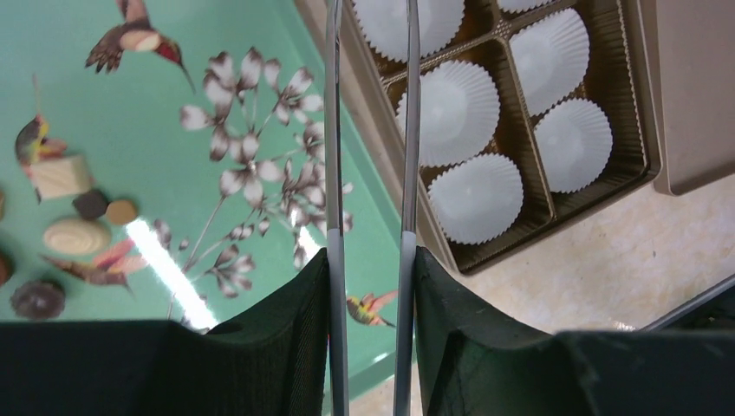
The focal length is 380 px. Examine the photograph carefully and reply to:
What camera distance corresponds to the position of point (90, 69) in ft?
0.81

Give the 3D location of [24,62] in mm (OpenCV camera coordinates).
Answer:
(-224, -93, 238)

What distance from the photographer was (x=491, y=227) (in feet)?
1.05

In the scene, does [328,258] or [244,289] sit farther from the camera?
[244,289]

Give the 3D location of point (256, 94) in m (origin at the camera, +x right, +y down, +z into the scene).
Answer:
(-0.086, -0.083, 0.274)

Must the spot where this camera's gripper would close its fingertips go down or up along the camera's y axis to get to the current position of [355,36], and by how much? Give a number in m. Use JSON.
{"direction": "up", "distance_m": 0.130}

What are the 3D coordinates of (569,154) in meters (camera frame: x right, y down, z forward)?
(0.181, -0.050, 0.346)

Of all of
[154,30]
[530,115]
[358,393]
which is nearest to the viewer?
[154,30]

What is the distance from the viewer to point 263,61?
0.27 meters

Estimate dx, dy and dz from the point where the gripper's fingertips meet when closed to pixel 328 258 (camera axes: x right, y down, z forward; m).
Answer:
(-0.016, -0.002, -0.018)

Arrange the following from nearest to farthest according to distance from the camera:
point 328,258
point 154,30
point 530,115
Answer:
point 328,258 < point 154,30 < point 530,115

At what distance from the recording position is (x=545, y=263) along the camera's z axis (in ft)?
1.24

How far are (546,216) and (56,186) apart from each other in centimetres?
35.9

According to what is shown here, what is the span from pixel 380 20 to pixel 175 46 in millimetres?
145

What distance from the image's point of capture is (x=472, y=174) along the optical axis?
1.015ft

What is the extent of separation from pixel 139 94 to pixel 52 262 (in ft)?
0.45

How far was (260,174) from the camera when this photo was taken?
0.944ft

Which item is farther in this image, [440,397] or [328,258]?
[328,258]

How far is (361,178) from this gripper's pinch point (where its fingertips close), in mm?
165

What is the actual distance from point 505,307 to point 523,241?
0.349 ft

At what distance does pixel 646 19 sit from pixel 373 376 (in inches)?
16.20

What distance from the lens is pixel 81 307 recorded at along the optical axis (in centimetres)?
28.0

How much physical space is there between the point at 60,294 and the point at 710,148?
600mm

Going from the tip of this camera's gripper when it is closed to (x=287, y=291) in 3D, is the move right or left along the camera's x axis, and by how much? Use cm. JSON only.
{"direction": "left", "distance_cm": 2.3}

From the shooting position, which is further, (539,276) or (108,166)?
(539,276)

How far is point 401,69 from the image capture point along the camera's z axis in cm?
26.5

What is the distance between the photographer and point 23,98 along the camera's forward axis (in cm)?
24.2
